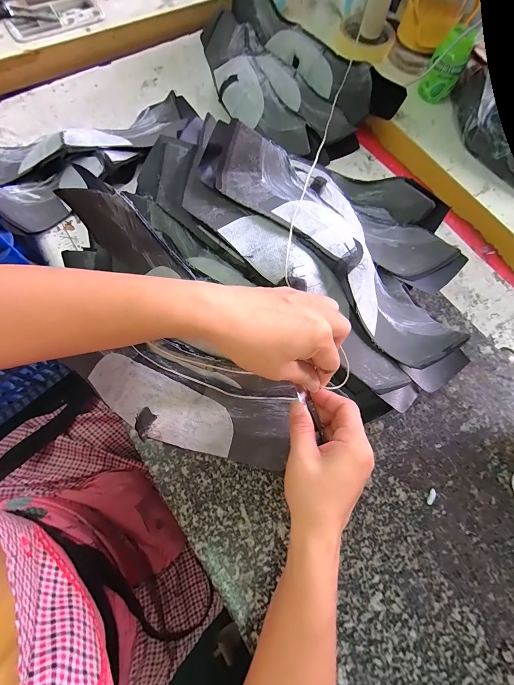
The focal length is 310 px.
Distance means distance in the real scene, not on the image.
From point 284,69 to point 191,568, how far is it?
72.5cm

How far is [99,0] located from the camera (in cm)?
51.3

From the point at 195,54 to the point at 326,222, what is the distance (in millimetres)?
477

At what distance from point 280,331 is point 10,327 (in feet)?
0.518

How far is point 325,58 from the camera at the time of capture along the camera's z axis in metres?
0.451

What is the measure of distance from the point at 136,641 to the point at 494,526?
15.48 inches

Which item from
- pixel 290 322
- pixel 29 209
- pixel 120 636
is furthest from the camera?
pixel 29 209

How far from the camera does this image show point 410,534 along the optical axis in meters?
0.291

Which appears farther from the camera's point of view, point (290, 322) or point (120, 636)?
point (120, 636)

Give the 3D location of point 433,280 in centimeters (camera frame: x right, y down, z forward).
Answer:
(18.8, -6.6, 32.8)

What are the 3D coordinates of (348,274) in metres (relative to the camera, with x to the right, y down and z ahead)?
(0.080, -0.060, 0.270)

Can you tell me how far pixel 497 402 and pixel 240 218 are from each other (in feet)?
1.080

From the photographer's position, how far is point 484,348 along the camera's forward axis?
34.9 centimetres

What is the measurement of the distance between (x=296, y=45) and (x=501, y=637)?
74.6 centimetres

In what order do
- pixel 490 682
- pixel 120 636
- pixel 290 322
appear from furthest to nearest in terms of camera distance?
pixel 120 636
pixel 490 682
pixel 290 322

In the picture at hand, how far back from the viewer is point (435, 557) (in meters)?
0.285

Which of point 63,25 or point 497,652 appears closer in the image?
point 497,652

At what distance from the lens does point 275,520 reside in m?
0.293

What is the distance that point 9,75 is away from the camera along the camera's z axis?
0.480 meters

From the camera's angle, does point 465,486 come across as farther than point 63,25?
No

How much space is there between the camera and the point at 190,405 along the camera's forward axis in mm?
275

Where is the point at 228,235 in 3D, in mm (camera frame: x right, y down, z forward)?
(-25, -96, 276)

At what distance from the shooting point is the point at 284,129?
44.9cm
